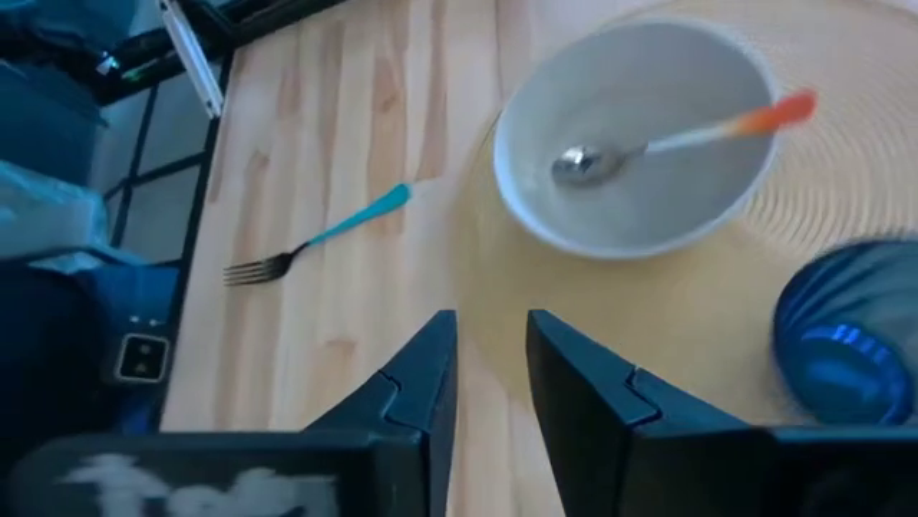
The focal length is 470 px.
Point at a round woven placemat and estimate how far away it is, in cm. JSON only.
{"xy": [674, 308], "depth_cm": 30.7}
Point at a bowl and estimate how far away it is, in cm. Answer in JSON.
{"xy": [657, 78], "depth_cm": 33.1}
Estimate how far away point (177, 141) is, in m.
2.12
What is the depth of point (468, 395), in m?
0.35
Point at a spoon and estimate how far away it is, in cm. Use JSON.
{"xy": [588, 164], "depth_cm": 36.3}
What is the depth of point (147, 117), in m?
2.32
